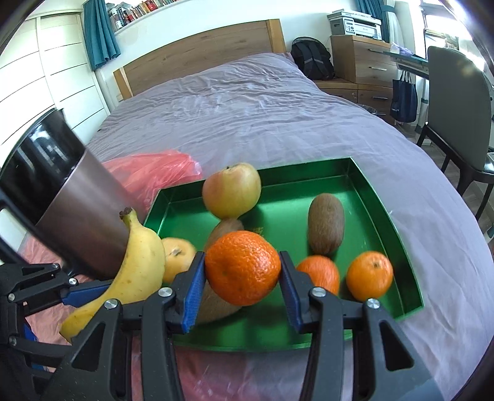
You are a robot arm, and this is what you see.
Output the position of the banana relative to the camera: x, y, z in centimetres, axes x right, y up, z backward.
(-6.2, -4.3, -10.0)
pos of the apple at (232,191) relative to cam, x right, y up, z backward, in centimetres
(-0.9, 1.6, -20.5)
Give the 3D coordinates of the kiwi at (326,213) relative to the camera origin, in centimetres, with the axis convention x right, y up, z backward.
(8.5, -0.7, -17.6)
